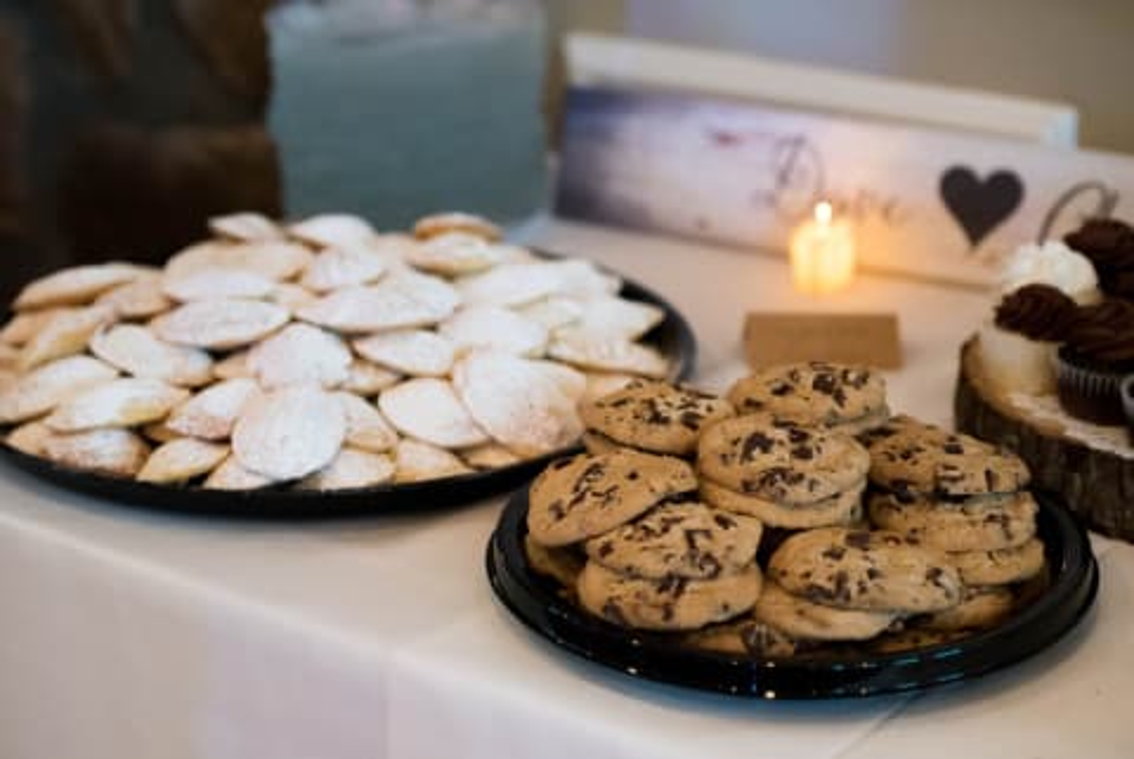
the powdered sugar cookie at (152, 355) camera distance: 152 centimetres
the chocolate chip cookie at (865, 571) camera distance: 124 centimetres
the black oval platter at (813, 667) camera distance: 122 centimetres
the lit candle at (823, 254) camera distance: 180 centimetres
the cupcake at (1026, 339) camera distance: 151 centimetres
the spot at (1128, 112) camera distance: 190 centimetres
